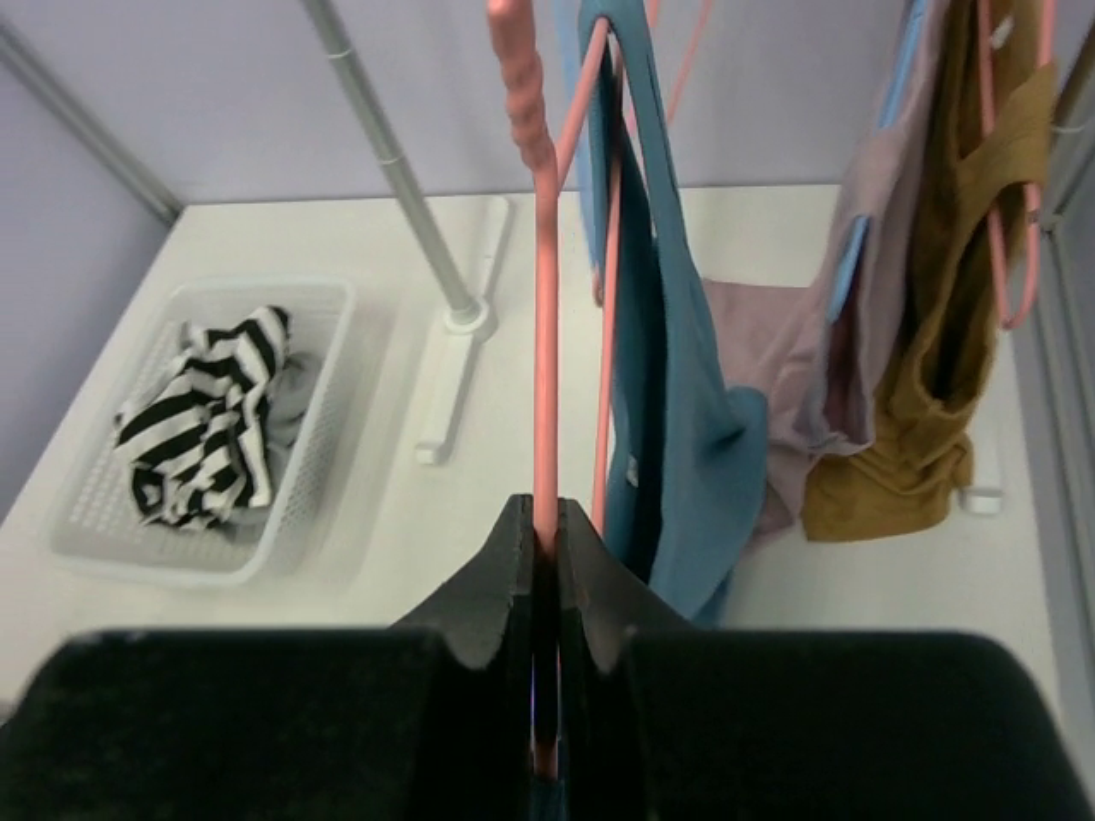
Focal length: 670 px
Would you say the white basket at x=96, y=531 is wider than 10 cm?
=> yes
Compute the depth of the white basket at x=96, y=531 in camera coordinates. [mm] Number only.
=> 688
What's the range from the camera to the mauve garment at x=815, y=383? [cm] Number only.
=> 45.9
